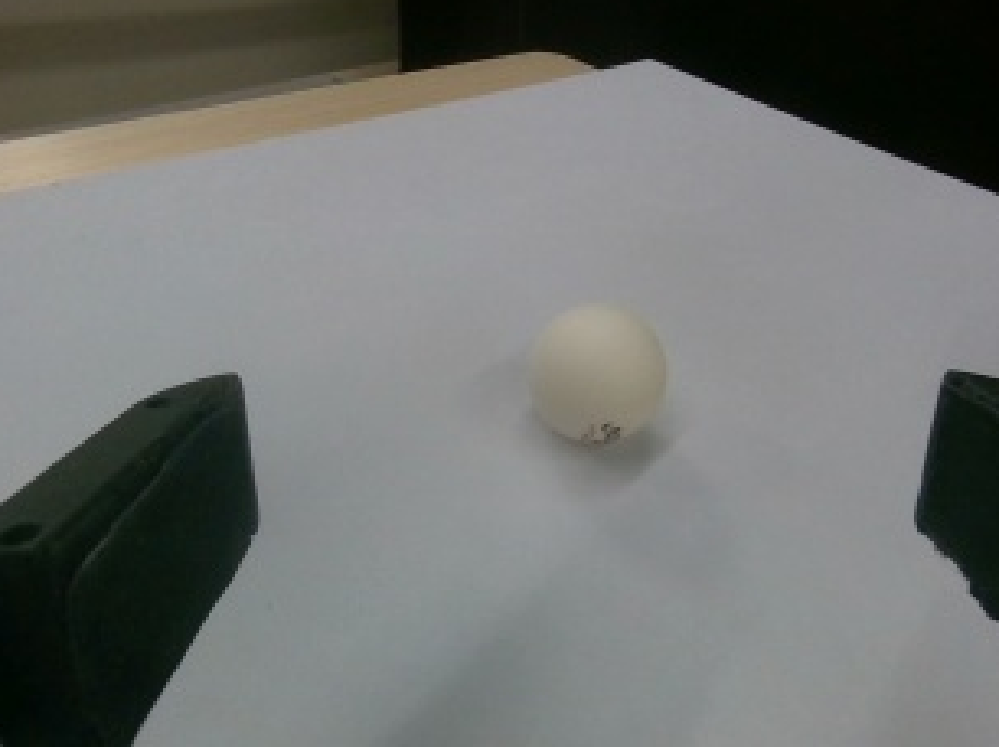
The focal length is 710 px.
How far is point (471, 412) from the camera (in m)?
0.217
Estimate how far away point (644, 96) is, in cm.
46.0
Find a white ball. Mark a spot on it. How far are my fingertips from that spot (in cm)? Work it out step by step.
Where the fingertips would meet: at (573, 403), depth ≈ 11.4 cm
White ball: at (595, 353), depth ≈ 19.1 cm
Ahead = object depth - fingertip depth = 19.1 - 11.4 = 7.7 cm
Right of the fingertips ≈ 1.3 cm
Down from the fingertips ≈ -0.8 cm
Distance = √(ahead² + right² + down²) = √(7.7² + 1.3² + (-0.8)²) = 7.8 cm
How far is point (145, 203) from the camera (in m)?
0.287
